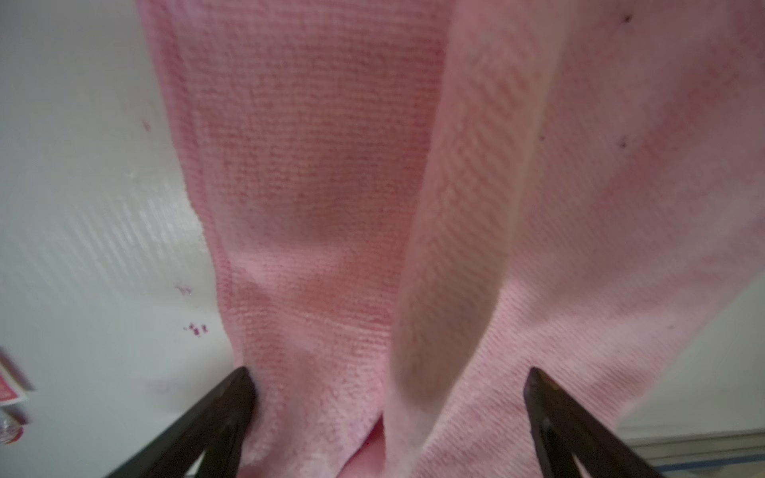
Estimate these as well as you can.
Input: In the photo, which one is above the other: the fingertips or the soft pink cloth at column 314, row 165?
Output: the soft pink cloth at column 314, row 165
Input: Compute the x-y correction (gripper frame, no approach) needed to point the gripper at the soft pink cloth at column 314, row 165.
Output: left 1.9 cm / up 7.1 cm
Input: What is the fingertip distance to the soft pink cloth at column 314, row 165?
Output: 7.5 cm
